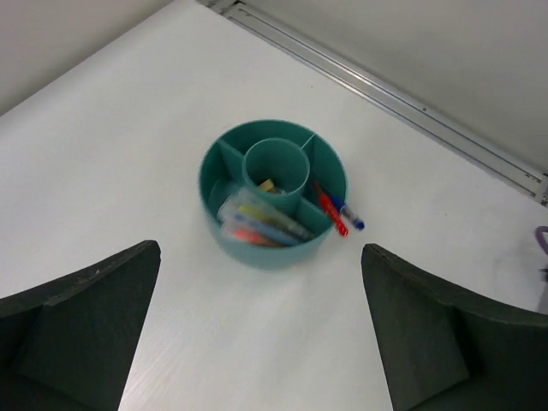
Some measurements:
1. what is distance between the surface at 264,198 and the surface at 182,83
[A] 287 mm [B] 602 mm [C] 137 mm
[A]
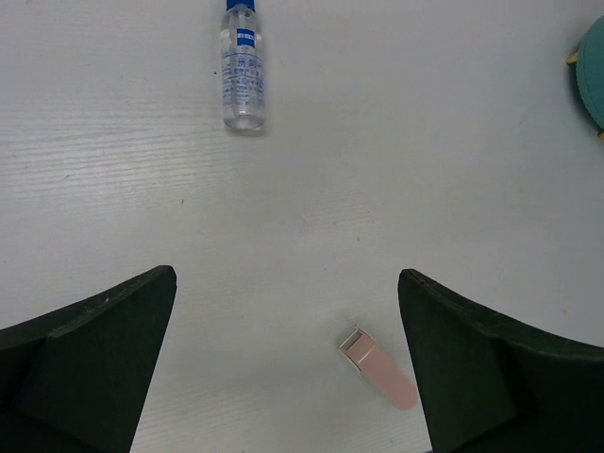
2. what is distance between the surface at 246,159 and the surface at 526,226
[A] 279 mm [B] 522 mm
[A]
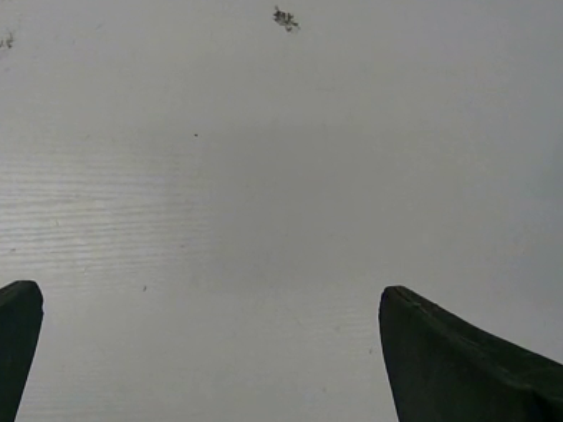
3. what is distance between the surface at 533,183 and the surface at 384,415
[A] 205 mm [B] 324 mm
[A]
